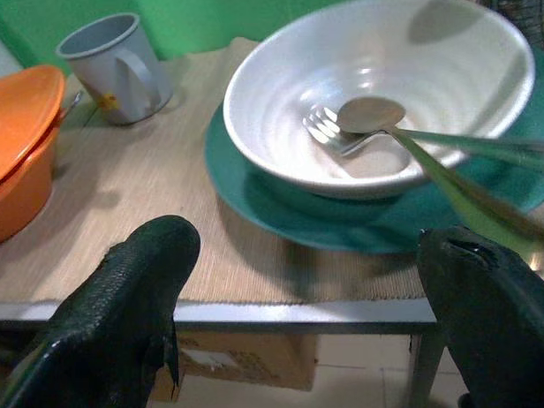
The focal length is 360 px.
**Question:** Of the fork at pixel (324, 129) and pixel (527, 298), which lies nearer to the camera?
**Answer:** Pixel (527, 298)

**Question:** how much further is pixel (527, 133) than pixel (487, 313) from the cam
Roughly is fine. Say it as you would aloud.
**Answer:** One hundred thirty-eight millimetres

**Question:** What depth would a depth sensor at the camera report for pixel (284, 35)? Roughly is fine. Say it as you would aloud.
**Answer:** Two hundred forty-seven millimetres

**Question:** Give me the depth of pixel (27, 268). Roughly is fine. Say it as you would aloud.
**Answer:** Two hundred seventy-four millimetres

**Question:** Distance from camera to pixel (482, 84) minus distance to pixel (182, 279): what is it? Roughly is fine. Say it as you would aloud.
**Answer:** One hundred sixteen millimetres

